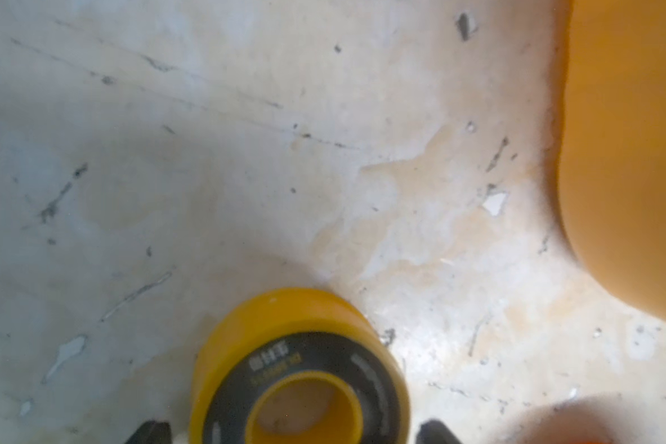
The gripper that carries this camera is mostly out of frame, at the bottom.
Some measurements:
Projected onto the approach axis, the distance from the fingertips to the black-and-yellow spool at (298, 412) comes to 0.4 inches.
